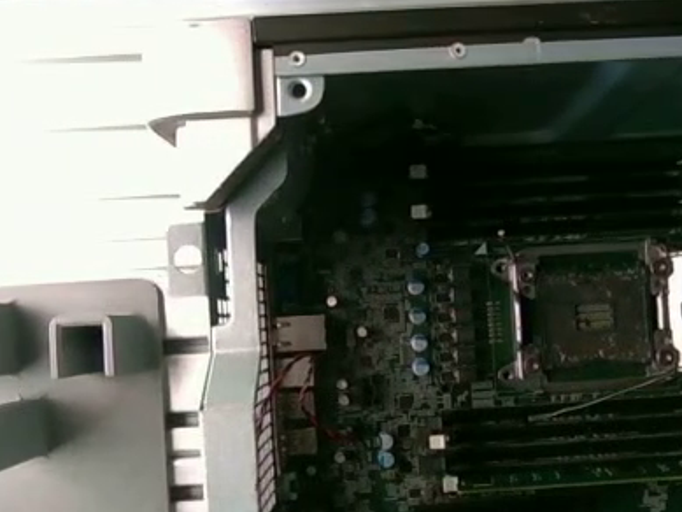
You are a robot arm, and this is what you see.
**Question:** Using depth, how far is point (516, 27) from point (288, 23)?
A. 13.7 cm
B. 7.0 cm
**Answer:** B

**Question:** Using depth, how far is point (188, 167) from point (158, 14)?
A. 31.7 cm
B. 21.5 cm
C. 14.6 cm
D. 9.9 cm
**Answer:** B

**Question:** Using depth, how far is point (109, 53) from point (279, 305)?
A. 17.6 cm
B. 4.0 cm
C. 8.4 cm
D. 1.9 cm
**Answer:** A

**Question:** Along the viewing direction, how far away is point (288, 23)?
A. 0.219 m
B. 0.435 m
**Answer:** A

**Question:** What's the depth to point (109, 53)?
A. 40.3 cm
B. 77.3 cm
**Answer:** A

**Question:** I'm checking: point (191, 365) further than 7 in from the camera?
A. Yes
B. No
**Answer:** A

